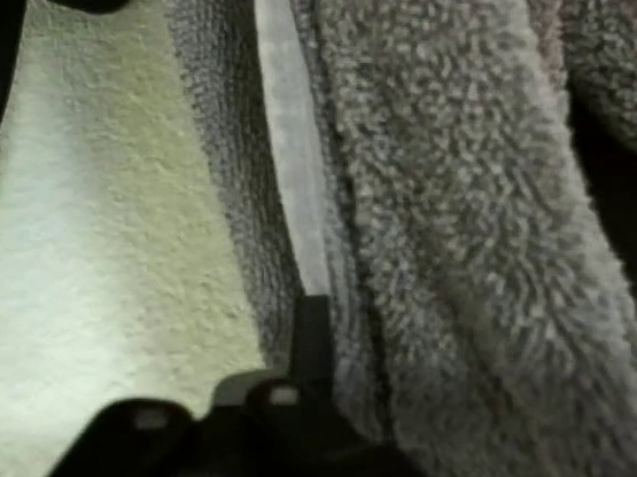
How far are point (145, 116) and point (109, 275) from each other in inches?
3.33

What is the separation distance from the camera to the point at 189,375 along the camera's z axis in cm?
36.0

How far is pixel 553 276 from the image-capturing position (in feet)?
0.421

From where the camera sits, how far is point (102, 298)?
1.311ft

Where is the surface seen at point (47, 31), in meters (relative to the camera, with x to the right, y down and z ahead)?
(-0.154, -0.118, 0.486)

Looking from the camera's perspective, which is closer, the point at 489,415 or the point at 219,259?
the point at 489,415

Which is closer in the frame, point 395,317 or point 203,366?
point 395,317

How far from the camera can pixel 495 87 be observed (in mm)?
137

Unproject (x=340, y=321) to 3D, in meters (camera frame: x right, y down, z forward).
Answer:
(0.004, 0.015, 0.152)

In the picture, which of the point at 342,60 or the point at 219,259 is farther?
the point at 219,259

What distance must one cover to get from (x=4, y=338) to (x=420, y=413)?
12.77 inches

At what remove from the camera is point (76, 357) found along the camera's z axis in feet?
1.295

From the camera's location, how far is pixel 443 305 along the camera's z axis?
0.471 feet

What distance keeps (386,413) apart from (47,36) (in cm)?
40.1

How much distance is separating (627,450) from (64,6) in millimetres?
412

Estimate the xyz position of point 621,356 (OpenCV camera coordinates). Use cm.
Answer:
(4.5, 1.8, 12.5)

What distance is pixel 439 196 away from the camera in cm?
14.0

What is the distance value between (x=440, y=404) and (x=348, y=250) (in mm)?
32

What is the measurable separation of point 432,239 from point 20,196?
0.353m

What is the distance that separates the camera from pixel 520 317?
0.427ft

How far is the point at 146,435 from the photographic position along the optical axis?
0.111 metres
